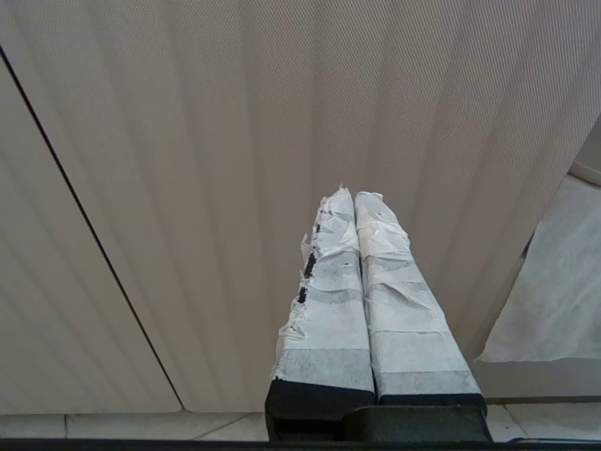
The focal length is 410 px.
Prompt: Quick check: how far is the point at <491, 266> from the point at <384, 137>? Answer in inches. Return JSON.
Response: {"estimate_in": 8.0}

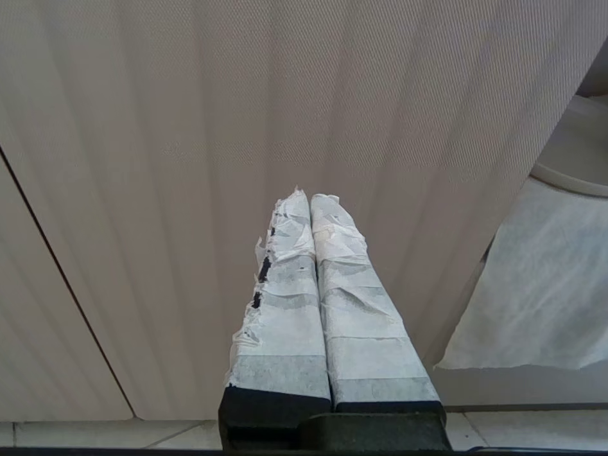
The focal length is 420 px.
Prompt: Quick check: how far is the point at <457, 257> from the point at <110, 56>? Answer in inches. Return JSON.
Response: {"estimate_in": 13.6}

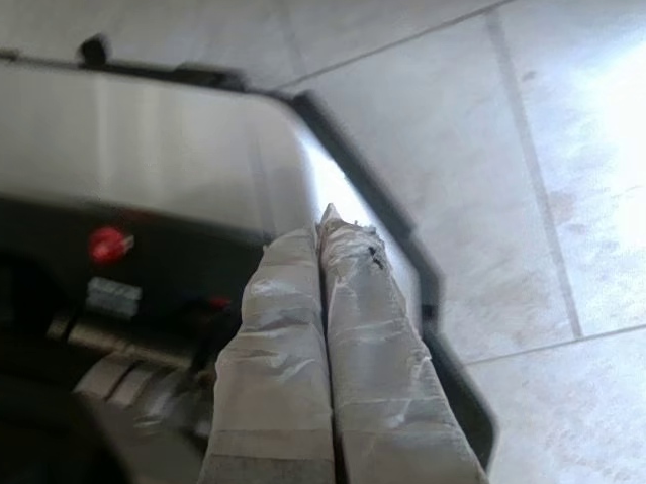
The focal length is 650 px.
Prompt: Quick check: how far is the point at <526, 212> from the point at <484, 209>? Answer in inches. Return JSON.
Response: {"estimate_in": 1.6}

